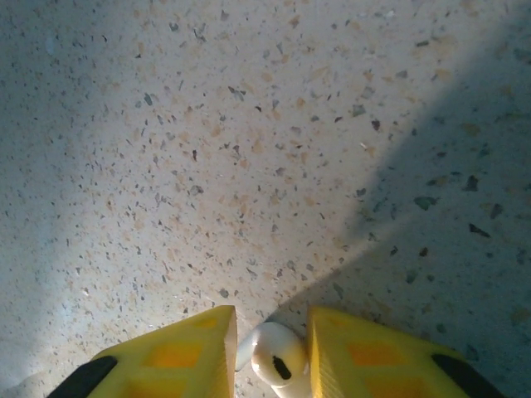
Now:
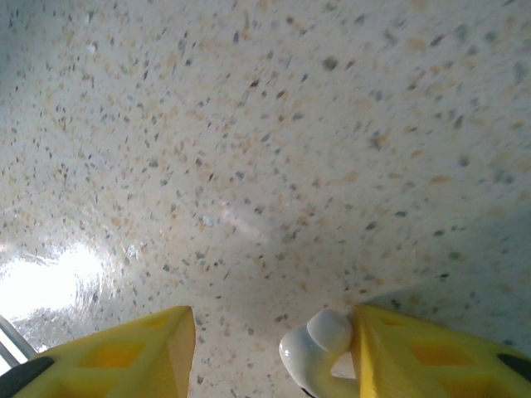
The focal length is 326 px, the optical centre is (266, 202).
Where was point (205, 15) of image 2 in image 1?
[141, 265]
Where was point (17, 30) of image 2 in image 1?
[41, 283]
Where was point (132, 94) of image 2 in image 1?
[117, 323]
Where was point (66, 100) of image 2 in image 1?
[80, 329]
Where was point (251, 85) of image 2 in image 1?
[184, 312]
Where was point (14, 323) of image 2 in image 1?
out of view
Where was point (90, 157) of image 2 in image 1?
hidden
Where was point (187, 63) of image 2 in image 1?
[142, 299]
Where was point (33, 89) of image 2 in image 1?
[59, 323]
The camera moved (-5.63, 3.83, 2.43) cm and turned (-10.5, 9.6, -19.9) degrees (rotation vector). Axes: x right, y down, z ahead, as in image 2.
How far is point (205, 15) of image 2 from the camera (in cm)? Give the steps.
Match in image 1: (141, 265)
Lens distortion: small
Corrected for the turn = (141, 265) rotated by (10.5, -9.6, 19.9) degrees = (70, 149)
Disparity in x = 70 - 205 = -135 px
Pixels from centre = 70 - 266 = -196 px
Depth = (focal length * move right - pixels from centre * move ahead) / disparity = (326 * (-5.63) - (-196) * 2.43) / (-135) = (-1835.38 - (-476.28)) / (-135) = -1359.1 / (-135) = 10.1 cm
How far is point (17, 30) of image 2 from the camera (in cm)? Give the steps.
Match in image 1: (41, 283)
Lens distortion: small
Corrected for the turn = (41, 283) rotated by (10.5, -9.6, 19.9) degrees = (-55, 128)
Disparity in y = 128 - 30 = 98 px
Pixels from centre = 128 - 202 = -74 px
Depth = (focal length * move down - pixels from centre * move ahead) / disparity = (326 * 3.83 - (-74) * 2.43) / 98 = (1248.58 - (-179.82)) / 98 = 1428.4 / 98 = 14.6 cm
